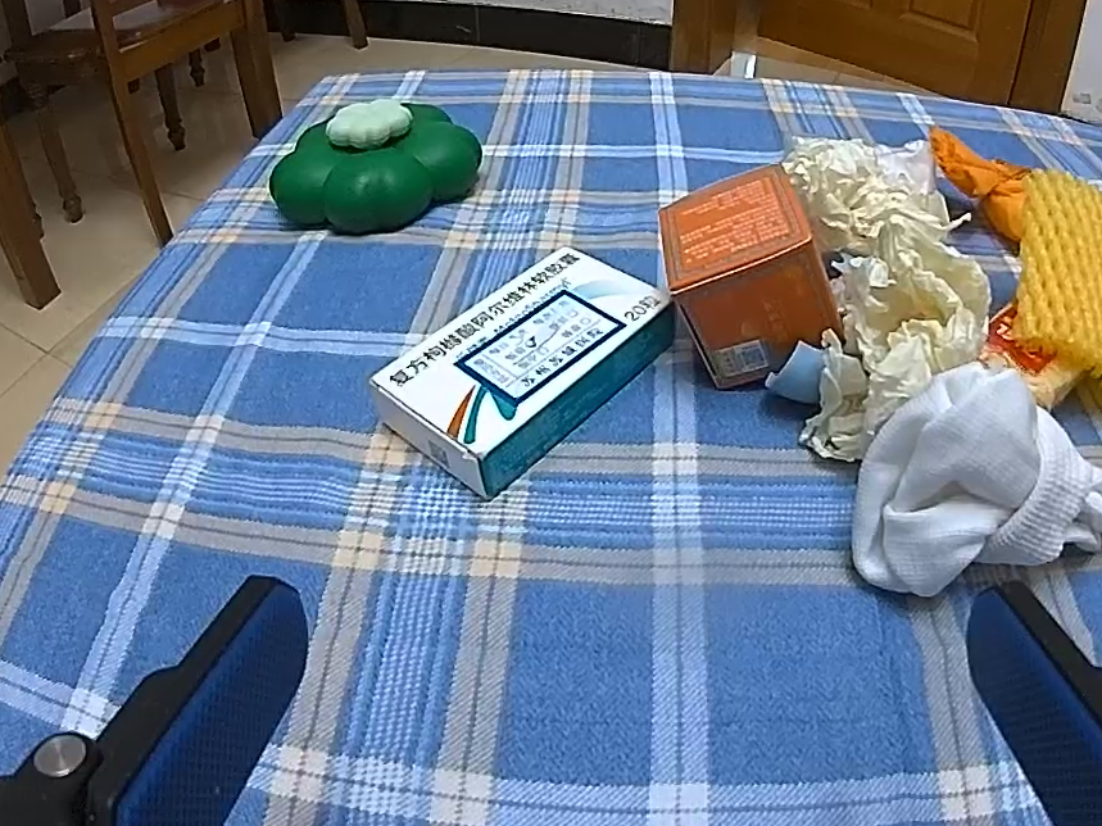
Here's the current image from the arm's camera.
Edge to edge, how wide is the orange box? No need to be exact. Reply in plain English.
The width of the orange box is 4 cm.
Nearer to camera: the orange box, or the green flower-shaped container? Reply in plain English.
Between the green flower-shaped container and the orange box, the nearer to the camera turns out to be the orange box.
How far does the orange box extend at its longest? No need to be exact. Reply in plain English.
Judging from the image, the orange box is about 6 cm long.
